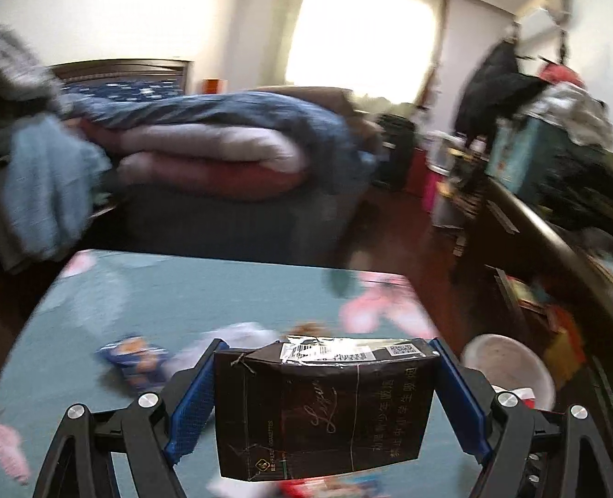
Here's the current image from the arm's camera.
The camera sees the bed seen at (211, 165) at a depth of 0.615 metres.
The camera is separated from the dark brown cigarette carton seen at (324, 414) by 0.090 metres.
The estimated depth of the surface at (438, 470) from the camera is 0.182 metres.
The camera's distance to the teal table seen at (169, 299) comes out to 0.336 metres.
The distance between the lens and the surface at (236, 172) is 0.596 metres.
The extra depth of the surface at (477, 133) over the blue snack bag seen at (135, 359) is 1.131 metres.
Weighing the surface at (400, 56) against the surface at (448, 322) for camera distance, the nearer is the surface at (448, 322).
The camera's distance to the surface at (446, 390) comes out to 0.084 metres.
